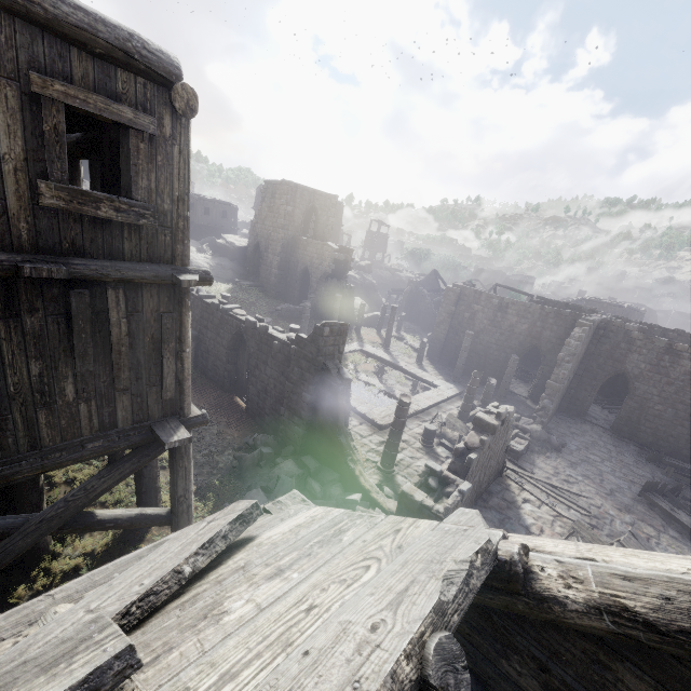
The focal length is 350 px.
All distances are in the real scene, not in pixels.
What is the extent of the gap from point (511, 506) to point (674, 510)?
26.4 ft

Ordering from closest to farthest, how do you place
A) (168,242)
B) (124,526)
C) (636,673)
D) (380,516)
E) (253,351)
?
(636,673) → (380,516) → (168,242) → (124,526) → (253,351)

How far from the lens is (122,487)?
994 cm

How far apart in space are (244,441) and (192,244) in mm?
30449

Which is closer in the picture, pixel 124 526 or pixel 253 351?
pixel 124 526

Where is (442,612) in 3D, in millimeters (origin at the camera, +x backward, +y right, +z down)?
(-1479, 414, 1144)

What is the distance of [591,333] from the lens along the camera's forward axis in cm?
2139

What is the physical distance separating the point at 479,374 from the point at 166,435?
52.2ft

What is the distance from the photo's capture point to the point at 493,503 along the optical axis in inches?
535

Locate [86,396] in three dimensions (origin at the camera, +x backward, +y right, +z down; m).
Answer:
(-5.29, -3.96, 0.79)

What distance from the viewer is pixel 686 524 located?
1420 cm

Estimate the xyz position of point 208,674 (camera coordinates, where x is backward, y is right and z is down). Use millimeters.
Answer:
(-1448, -573, 1378)

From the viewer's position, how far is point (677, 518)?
47.6 feet

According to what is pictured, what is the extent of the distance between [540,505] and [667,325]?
75.7m

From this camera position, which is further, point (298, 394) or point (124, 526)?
point (298, 394)

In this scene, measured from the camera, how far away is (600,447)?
20.4 meters

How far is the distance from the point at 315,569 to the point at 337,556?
0.17 metres

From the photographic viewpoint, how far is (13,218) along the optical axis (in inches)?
162

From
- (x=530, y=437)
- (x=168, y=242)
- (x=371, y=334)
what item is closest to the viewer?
(x=168, y=242)

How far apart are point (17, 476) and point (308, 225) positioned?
119 feet

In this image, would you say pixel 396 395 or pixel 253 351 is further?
pixel 396 395

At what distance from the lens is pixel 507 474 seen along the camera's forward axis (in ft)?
50.6

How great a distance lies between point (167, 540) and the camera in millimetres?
2840
